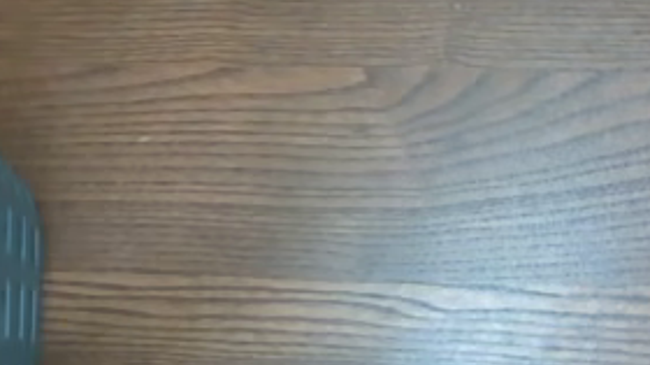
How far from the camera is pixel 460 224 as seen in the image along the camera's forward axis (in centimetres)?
42.1

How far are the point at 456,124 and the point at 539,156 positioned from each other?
0.159 ft

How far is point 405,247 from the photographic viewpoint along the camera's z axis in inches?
16.48

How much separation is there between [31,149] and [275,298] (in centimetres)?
16.8

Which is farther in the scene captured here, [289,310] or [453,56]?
[453,56]

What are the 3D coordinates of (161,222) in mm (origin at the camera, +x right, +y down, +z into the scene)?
(-93, 22, 422)

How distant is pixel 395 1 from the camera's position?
1.478 feet

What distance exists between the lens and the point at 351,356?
0.406m

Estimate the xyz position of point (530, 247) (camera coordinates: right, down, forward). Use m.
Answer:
(0.108, 0.034, 0.418)

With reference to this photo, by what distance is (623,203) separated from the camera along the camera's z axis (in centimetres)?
42.3

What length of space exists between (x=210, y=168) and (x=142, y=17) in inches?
4.17

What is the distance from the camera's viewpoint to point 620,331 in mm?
408

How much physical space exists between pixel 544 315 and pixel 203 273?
181 millimetres

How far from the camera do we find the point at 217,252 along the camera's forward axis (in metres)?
0.419

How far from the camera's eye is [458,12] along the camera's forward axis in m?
0.449

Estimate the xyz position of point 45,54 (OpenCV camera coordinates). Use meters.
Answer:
(-0.172, -0.078, 0.445)

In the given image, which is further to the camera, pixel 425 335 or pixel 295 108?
pixel 295 108

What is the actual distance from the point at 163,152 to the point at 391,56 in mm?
144

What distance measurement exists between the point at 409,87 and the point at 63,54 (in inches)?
8.24

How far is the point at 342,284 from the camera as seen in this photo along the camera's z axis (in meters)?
0.414
